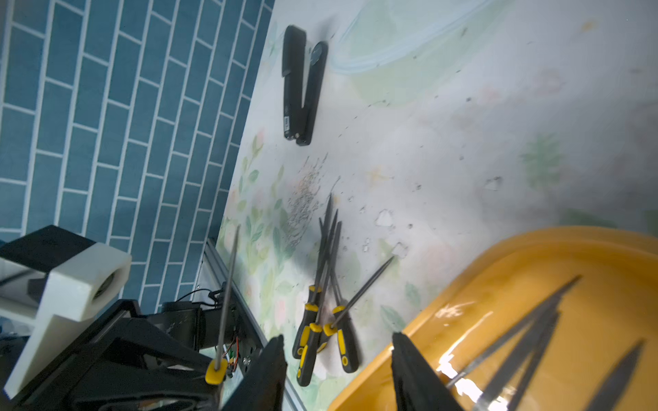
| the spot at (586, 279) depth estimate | 0.133 meters |
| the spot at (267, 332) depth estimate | 0.379 meters |
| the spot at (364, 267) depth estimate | 0.256 meters |
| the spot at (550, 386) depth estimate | 0.139 meters |
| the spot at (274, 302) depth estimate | 0.376 meters |
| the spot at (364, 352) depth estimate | 0.242 meters |
